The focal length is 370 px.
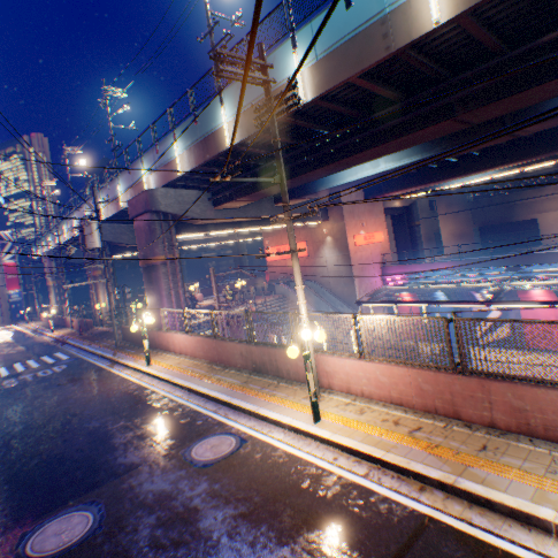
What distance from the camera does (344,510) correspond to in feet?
21.3

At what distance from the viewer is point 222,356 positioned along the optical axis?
605 inches

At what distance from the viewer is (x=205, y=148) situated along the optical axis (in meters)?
18.2

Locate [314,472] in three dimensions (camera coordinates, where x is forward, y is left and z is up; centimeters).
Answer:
(764, -72, -376)

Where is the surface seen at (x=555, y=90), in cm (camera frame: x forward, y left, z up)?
(1086, -871, 596)

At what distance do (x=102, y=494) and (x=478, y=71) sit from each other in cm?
1523

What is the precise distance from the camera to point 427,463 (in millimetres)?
6936

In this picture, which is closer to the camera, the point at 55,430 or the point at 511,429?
the point at 511,429

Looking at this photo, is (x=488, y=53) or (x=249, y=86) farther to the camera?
(x=249, y=86)

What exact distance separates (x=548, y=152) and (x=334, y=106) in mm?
19058

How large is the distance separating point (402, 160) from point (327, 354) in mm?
13499

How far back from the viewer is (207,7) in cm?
1708

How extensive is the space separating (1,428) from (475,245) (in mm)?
51478

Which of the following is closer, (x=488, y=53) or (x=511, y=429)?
(x=511, y=429)

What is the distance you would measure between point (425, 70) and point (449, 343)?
28.7ft

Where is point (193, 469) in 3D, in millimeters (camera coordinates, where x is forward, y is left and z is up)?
(8515, 1839, -4108)

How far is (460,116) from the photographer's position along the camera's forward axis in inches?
480

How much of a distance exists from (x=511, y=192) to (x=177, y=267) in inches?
1687

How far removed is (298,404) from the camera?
10392 mm

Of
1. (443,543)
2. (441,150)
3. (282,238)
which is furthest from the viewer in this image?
(282,238)

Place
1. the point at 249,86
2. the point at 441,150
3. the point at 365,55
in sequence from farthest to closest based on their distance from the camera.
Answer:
the point at 441,150 → the point at 249,86 → the point at 365,55

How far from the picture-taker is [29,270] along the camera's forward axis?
70393mm

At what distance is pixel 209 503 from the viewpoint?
7.30 metres
